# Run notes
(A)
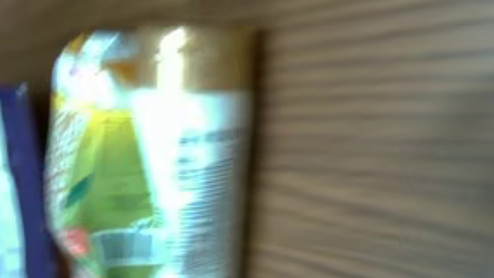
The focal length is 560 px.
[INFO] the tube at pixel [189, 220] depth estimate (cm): 22.4
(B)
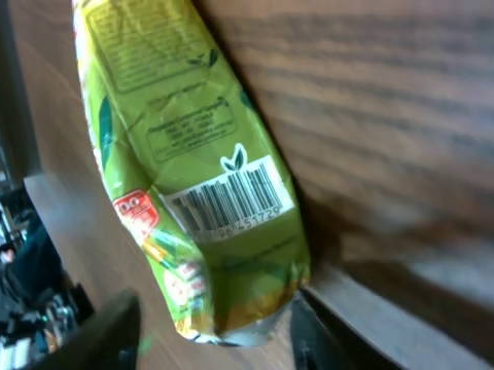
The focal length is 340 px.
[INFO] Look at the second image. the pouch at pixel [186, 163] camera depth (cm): 9.9
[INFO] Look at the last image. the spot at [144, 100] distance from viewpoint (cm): 9.8
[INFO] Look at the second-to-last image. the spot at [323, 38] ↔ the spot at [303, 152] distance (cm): 4.9
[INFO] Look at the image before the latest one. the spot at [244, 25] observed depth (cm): 24.8
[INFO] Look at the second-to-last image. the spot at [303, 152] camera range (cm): 24.1
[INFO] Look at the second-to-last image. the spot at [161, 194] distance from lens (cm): 22.6
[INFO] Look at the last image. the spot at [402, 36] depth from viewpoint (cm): 7.6
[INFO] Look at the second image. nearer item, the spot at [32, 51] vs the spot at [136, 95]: spot at [136, 95]
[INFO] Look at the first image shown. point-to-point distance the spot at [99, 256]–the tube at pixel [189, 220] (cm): 7.1
